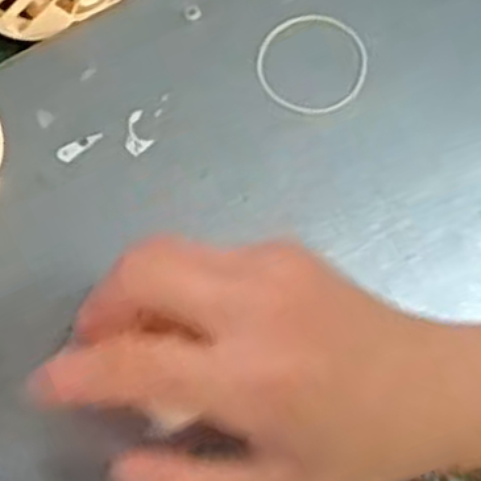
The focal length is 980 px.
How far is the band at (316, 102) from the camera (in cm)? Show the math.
Edge pixels: (253, 64), (368, 64)
Physical span ≈ 5.8 cm
Apparent span = 368 - 253 = 115 px
Distance = focal length × physical span / apparent span = 980 × 5.8 / 115 = 49.4 cm
